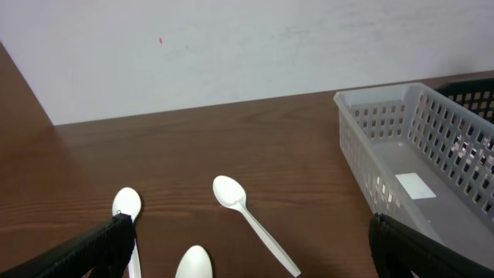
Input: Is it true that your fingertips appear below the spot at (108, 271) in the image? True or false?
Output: False.
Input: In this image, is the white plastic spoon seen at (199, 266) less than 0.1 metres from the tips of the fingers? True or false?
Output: False.
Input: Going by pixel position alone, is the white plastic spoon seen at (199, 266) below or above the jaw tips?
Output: Below.
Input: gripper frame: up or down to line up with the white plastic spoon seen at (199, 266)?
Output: Down.
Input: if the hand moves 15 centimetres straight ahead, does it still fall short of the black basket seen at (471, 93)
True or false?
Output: True.
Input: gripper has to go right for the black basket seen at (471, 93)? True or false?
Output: True.
